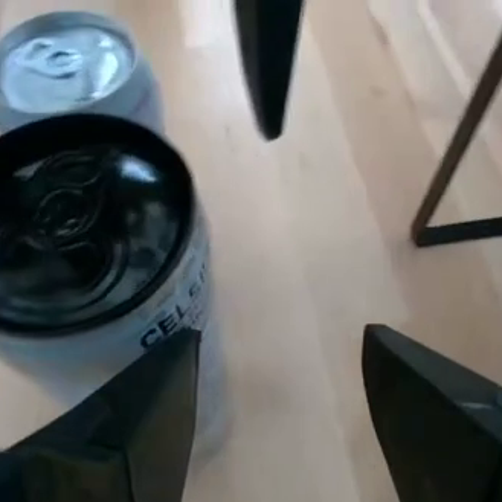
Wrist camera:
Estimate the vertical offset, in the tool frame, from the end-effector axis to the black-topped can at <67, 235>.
Up 2.7 centimetres
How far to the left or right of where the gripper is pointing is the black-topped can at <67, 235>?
Left 4.6 centimetres
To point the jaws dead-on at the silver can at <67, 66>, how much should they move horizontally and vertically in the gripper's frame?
Left 6.7 centimetres; up 6.3 centimetres
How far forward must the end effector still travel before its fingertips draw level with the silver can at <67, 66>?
~8.7 centimetres
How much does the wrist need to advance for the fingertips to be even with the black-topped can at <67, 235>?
~0.6 centimetres
